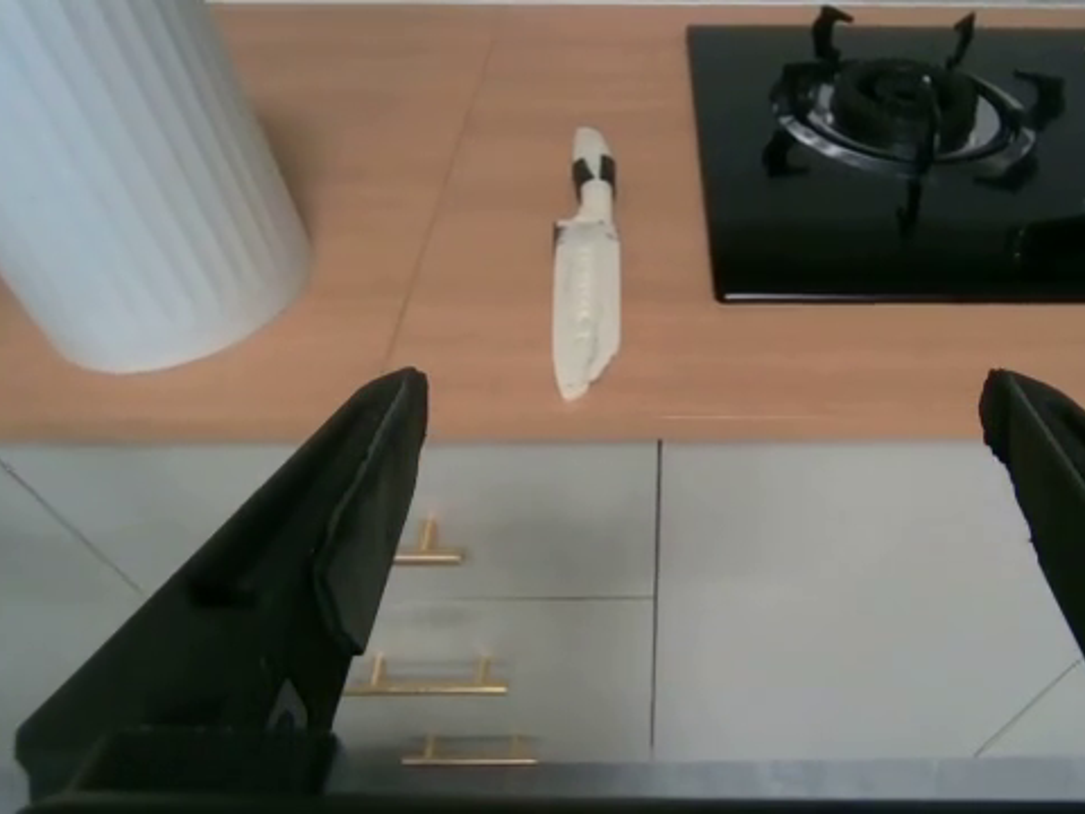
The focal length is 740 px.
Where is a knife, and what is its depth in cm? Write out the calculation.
Position in the image: (586, 288)
Endpoints: (554, 264), (620, 264)
Apparent size = 620 − 554 = 66 px
True size ≈ 4.3 cm
Distance from the camera = focal length × true size ÷ apparent size = 740 × 4.3 ÷ 66 = 48.2 cm
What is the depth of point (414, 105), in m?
0.640
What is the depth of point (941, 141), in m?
0.612
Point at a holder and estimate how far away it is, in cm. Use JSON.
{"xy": [102, 168], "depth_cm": 33.7}
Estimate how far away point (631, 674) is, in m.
0.738
